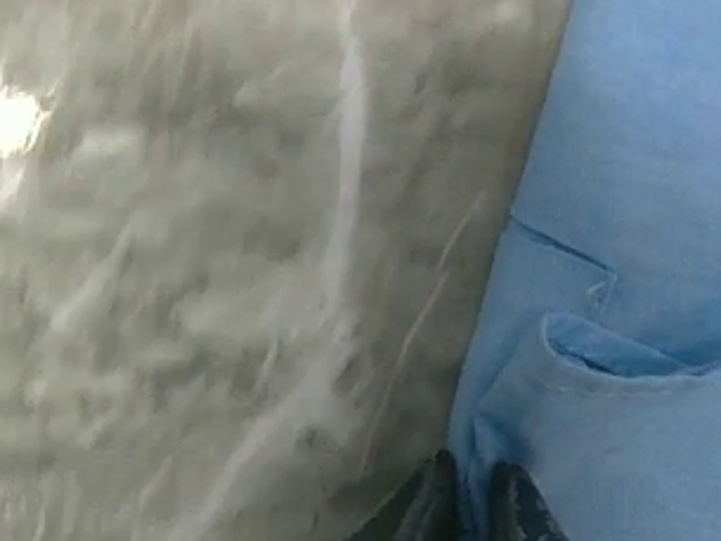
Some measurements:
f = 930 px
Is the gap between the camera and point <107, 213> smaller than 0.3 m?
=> Yes.
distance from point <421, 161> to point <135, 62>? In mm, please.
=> 42
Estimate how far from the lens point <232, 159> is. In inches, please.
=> 5.4
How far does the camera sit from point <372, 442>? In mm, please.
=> 146
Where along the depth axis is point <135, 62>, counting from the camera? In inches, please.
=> 5.3
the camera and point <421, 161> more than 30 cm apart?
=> No.
